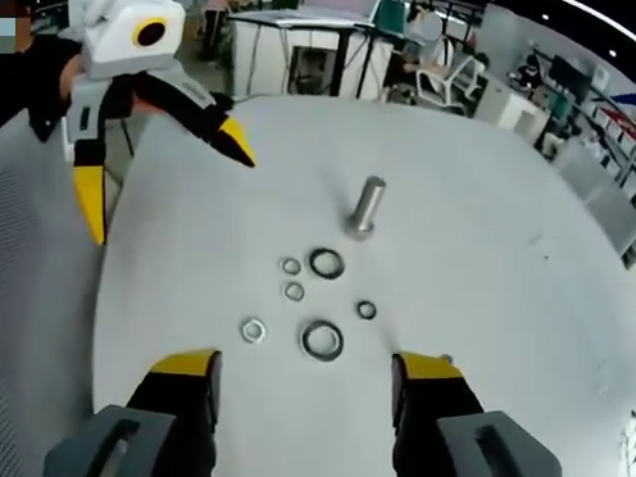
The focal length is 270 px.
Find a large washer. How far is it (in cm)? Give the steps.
Pixel: (322, 340)
Opposite edges: (301, 340), (343, 340)
Apparent size = 343 - 301 = 42 px
Actual size ≈ 3.2 cm
Depth = focal length · actual size / apparent size = 270 · 3.2 / 42 = 20.6 cm
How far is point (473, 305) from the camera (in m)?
0.231
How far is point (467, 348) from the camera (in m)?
0.200
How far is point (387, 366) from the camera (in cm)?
18.8
